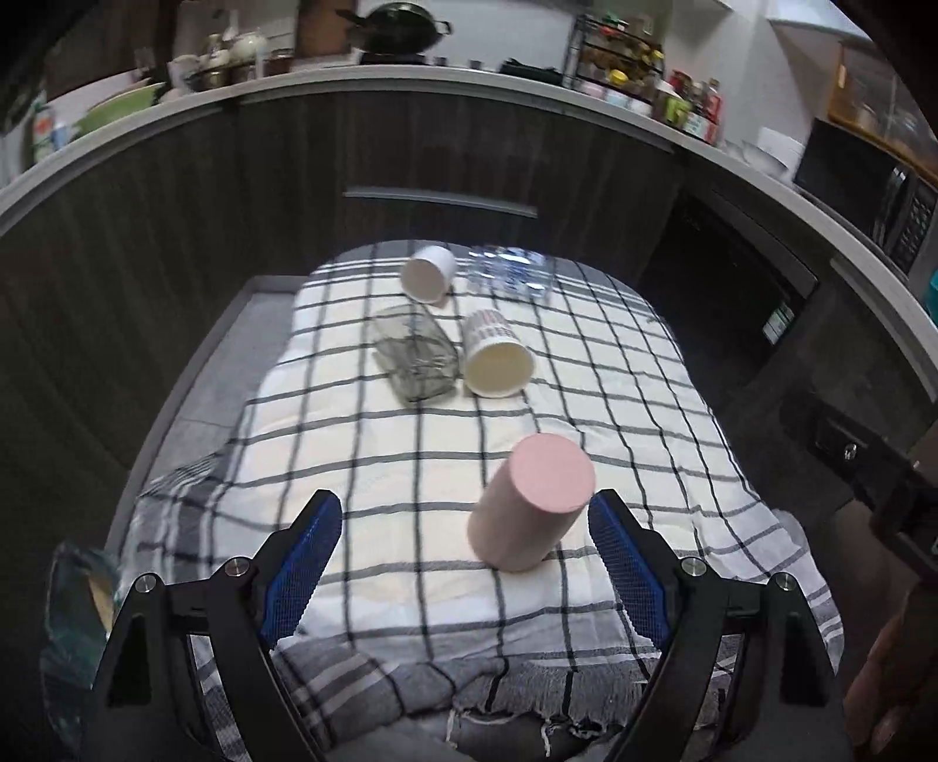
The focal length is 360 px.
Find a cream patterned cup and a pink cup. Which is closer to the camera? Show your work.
Cream patterned cup: pixel (496, 361), depth ≈ 36.1 cm
Pink cup: pixel (530, 502), depth ≈ 19.9 cm
Depths: 19.9 < 36.1
Closer: pink cup
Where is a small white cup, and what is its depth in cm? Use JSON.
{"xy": [427, 274], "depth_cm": 45.3}
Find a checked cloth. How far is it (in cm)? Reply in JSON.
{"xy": [616, 375], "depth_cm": 44.8}
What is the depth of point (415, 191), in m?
0.94
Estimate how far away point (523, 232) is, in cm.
103.3
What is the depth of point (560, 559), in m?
0.28
